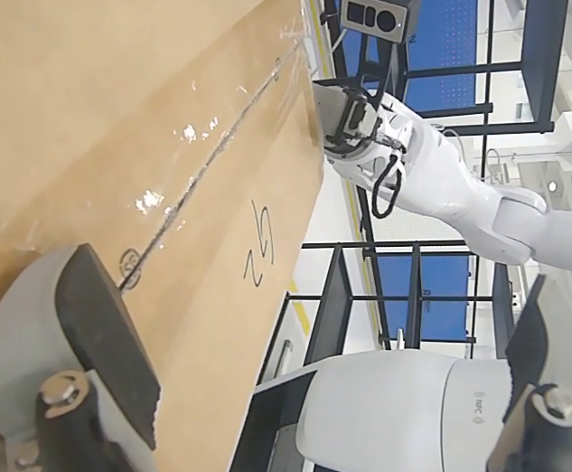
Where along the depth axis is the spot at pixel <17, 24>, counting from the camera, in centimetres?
The camera is 10.2 centimetres from the spot at pixel <17, 24>.
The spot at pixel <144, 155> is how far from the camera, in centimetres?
Around 14.2 centimetres.
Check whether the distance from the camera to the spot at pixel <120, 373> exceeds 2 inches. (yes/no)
yes
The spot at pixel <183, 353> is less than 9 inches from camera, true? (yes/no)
yes
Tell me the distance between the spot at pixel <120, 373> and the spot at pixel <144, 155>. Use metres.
Estimated: 0.076 metres.
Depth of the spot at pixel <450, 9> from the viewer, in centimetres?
265.2 centimetres from the camera.
